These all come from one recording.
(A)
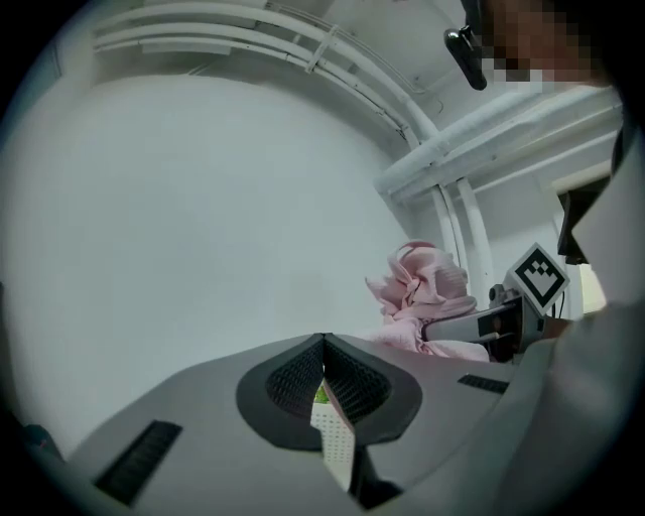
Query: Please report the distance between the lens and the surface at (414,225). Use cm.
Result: 121.7 cm.
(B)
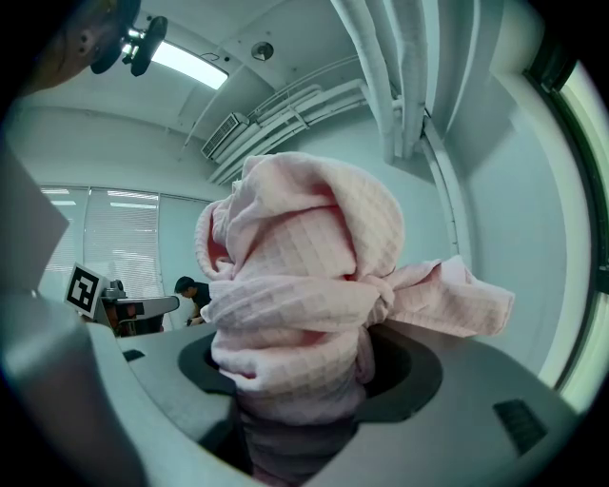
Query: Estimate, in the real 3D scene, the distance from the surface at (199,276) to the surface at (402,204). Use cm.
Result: 292.0 cm.
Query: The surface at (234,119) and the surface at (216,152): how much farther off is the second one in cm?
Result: 48.1 cm.
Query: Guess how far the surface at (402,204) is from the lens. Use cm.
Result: 126.7 cm.
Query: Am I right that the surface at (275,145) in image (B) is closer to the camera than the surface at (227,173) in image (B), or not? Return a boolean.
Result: True
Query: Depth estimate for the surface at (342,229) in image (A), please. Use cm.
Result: 75.5 cm.
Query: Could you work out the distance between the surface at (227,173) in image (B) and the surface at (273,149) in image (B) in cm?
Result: 88.8 cm.
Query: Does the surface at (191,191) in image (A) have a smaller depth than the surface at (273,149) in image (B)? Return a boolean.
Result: True
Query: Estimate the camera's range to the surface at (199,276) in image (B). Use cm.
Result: 197.3 cm.
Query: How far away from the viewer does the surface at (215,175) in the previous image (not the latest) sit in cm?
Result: 49.2 cm.
